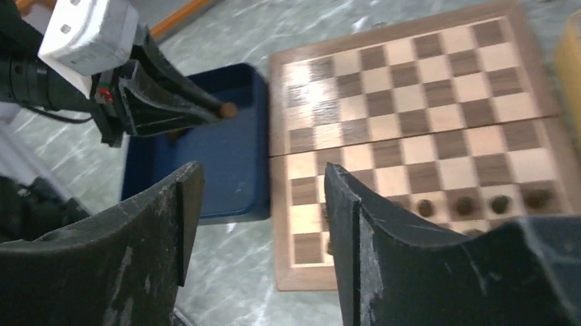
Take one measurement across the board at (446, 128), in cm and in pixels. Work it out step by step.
Actual size ≈ 29.3 cm
Edge pixels: (271, 181), (553, 97)
Size in the image = √((553 − 271)² + (181 − 97)²) = 294 px
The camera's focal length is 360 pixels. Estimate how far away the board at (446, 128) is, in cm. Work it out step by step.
Distance from the camera = focal length × actual size ÷ size in the image = 360 × 29.3 ÷ 294 = 35.9 cm
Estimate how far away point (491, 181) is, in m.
0.329
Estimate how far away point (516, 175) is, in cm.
32.4
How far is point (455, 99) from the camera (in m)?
0.367
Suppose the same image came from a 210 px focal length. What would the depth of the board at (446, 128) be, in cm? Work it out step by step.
Distance from the camera = focal length × actual size ÷ size in the image = 210 × 29.3 ÷ 294 = 20.9 cm
